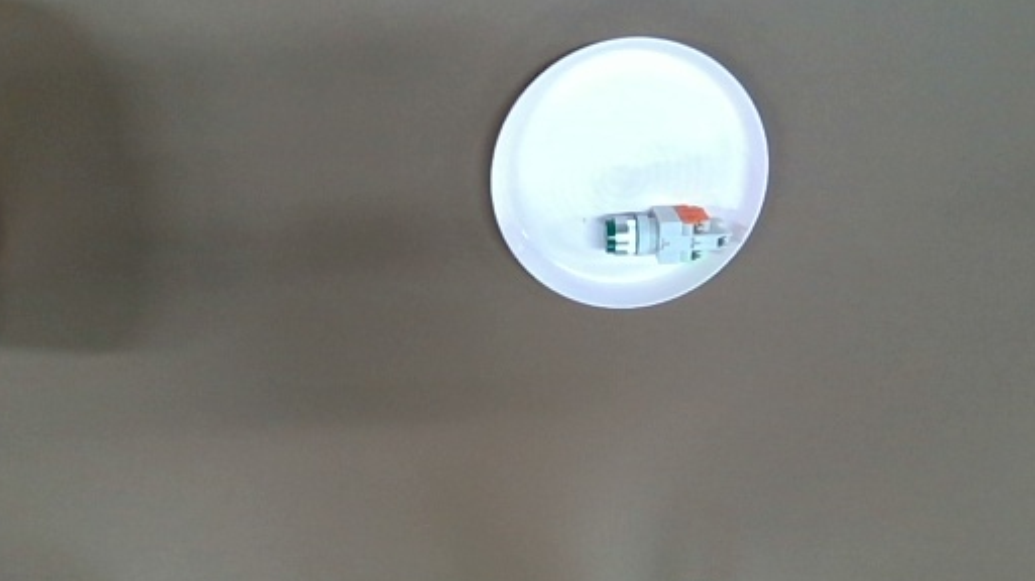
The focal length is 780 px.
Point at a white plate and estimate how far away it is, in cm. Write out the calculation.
Pixel: (636, 124)
Edges: (493, 173), (767, 173)
Apparent size = 767 − 493 = 274 px
Actual size ≈ 18.5 cm
Depth = focal length × actual size ÷ apparent size = 780 × 18.5 ÷ 274 = 52.7 cm
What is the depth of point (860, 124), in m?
0.52
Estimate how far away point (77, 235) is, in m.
0.56
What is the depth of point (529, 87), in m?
0.50
